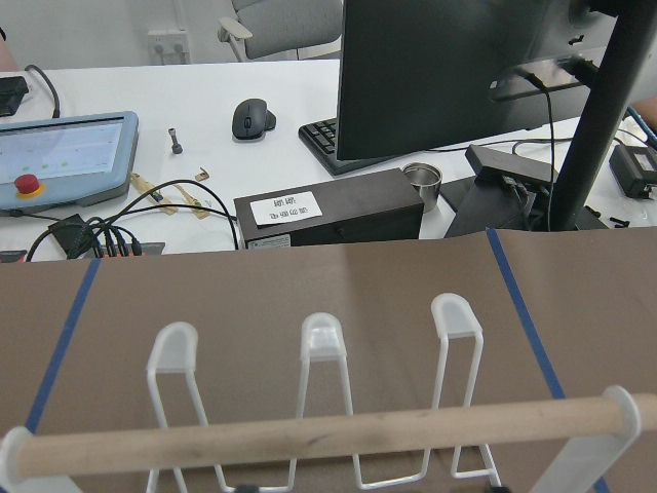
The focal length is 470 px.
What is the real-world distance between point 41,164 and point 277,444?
2.348 feet

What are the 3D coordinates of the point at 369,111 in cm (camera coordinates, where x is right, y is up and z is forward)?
(4.1, 13.9, 49.5)

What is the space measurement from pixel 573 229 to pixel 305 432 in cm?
55.9

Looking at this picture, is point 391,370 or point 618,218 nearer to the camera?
point 391,370

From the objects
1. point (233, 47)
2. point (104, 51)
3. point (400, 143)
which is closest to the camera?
point (400, 143)

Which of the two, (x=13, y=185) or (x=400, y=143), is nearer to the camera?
(x=400, y=143)

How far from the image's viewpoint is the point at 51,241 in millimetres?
628

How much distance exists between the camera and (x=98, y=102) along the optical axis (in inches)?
35.85

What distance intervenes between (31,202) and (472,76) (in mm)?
590

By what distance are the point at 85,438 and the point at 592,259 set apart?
46.5 centimetres

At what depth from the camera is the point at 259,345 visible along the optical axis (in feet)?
1.309

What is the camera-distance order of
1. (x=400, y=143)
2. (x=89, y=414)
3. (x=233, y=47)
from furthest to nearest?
(x=233, y=47)
(x=400, y=143)
(x=89, y=414)

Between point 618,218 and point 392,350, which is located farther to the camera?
point 618,218

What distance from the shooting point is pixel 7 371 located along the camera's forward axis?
381 millimetres

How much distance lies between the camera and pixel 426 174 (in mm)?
672

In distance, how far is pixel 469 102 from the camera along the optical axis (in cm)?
52.7

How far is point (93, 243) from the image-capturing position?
0.558 metres

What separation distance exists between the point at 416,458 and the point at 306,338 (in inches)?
6.76

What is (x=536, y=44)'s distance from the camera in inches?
19.65

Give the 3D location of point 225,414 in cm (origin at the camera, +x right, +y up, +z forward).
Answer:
(-7.8, -12.7, 35.6)

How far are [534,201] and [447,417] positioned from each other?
0.549 m

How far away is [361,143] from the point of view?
1.717 ft

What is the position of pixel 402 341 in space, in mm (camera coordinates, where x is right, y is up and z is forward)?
(62, -82, 403)
